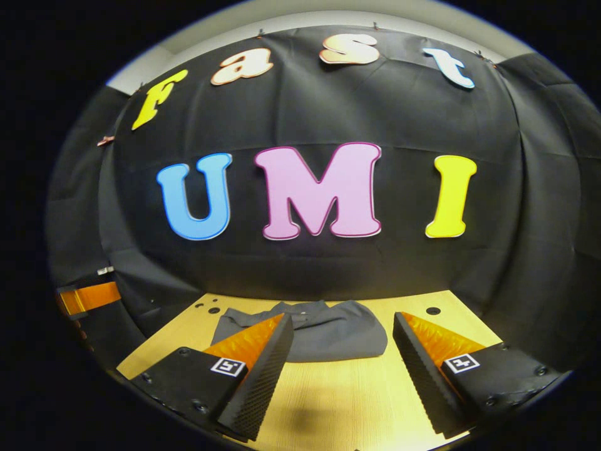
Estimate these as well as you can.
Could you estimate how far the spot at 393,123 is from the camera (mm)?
The depth is 505 millimeters.

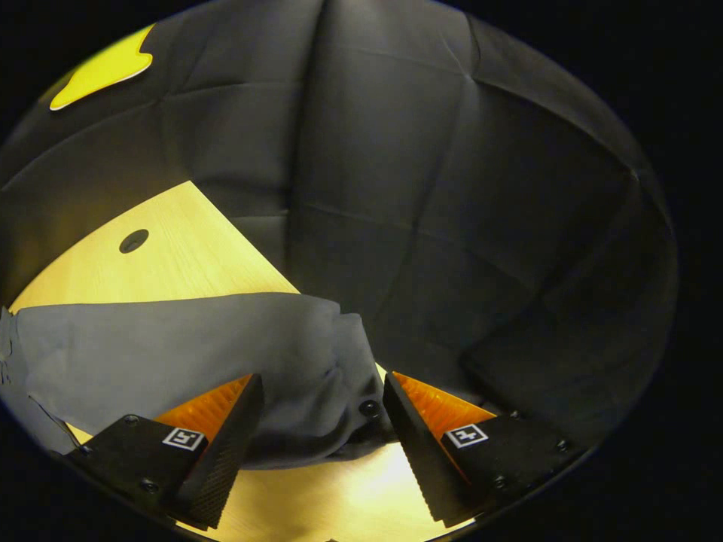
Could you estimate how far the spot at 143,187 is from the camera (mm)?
The depth is 288 millimeters.

